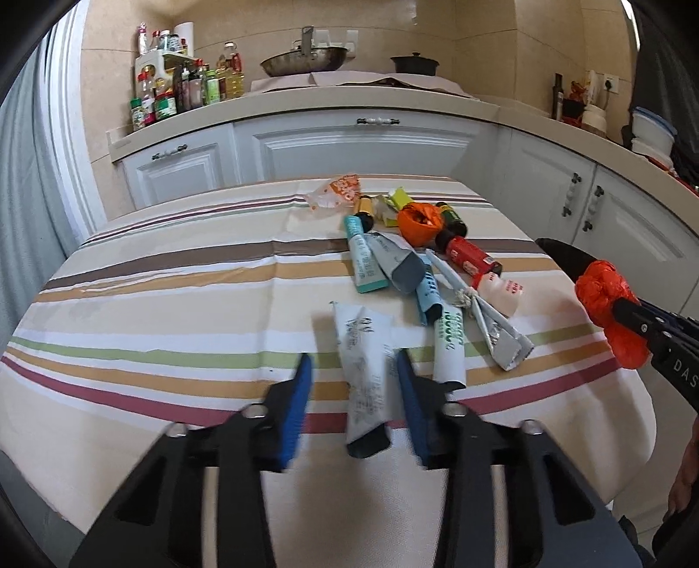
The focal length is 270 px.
sensor-to-teal tube at (365, 261) distance ... 216 millimetres
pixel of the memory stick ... Can't see any memory stick
pixel of the striped tablecloth ... (174, 306)
white tube pixel ... (365, 350)
